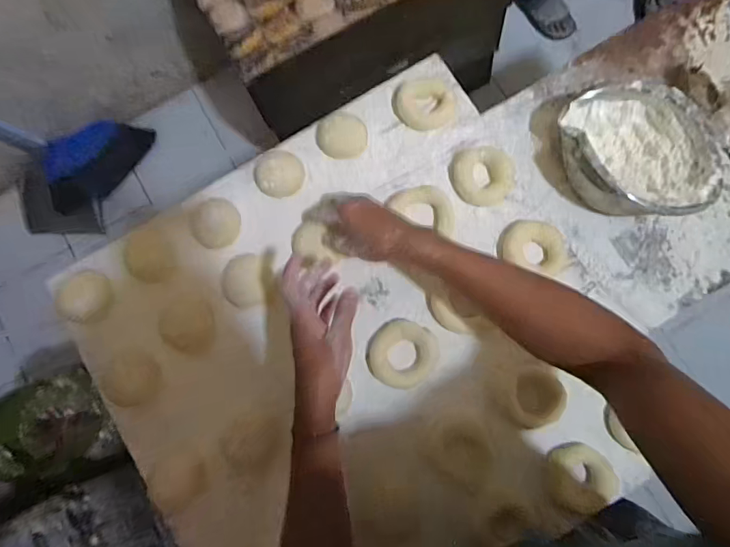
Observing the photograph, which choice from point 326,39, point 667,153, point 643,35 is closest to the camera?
point 667,153

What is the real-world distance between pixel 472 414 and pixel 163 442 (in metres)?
0.351

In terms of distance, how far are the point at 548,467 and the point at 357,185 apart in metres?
0.403

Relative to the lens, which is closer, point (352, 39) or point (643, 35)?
point (643, 35)

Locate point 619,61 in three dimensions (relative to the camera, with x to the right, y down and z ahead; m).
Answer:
(0.386, -0.321, 0.656)

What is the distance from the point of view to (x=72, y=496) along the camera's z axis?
83.4 centimetres

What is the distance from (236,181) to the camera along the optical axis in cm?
58.1

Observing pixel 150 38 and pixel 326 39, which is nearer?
pixel 326 39

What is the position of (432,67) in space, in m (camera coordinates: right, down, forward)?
(0.090, -0.270, 0.590)

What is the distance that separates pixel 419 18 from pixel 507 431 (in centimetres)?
97.3

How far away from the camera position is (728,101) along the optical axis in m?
0.613

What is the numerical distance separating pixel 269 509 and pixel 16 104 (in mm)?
1445

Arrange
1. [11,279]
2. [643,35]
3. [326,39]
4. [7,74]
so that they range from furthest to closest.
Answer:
[11,279]
[7,74]
[326,39]
[643,35]

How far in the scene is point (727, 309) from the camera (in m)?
1.306

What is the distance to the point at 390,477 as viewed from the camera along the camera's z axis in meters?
0.507

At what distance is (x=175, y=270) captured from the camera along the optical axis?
1.862ft

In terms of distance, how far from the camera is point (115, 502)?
84.5cm

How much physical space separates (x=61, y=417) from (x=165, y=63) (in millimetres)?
1032

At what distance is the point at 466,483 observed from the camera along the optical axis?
0.504m

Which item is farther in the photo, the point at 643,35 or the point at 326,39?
the point at 326,39

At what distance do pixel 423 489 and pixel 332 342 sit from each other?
0.225 metres

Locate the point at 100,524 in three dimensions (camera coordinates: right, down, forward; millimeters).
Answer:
(-452, 434, 825)

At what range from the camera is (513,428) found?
507mm
